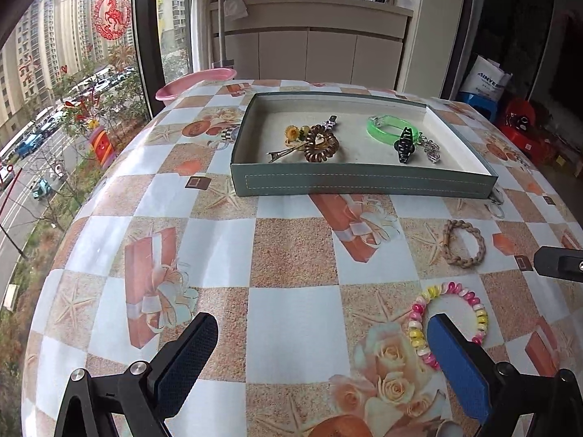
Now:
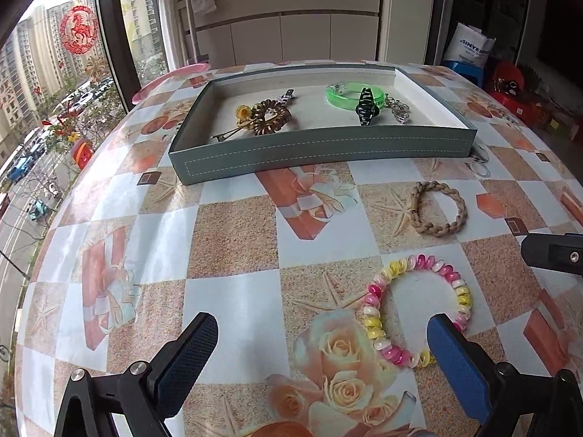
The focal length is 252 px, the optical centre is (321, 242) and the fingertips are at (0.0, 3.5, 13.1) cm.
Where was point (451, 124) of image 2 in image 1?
[477, 170]
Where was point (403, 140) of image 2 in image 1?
[437, 181]
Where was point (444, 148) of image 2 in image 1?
[469, 190]
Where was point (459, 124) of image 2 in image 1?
[483, 170]
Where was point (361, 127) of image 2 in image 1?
[402, 165]
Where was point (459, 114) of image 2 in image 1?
[481, 156]
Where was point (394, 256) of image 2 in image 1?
[430, 282]
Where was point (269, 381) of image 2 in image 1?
[332, 380]
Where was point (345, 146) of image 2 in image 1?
[389, 182]
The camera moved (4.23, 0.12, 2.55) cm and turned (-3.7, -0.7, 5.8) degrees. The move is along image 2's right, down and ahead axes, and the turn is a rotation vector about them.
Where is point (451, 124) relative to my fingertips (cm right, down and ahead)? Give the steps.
Same point in image 1: (477, 170)
Lens distortion: too large to triangulate
Estimated depth ≈ 23.7 cm
Right of the camera ≈ 14.9 cm
Down from the camera ≈ -13.5 cm
Offset = (right, down, depth) − fingertips = (14.9, -13.5, 23.7) − (0.0, 3.5, 13.1) = (14.9, -17.0, 10.6) cm
Is that point where the fingertips would close? no
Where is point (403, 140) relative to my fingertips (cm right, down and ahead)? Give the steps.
Same point in image 1: (437, 181)
Lens distortion: too large to triangulate
Estimated depth ≈ 20.1 cm
Right of the camera ≈ 7.2 cm
Down from the camera ≈ -9.1 cm
Offset = (right, down, depth) − fingertips = (7.2, -9.1, 20.1) − (0.0, 3.5, 13.1) = (7.2, -12.6, 7.0) cm
Is that point where the fingertips would close? no
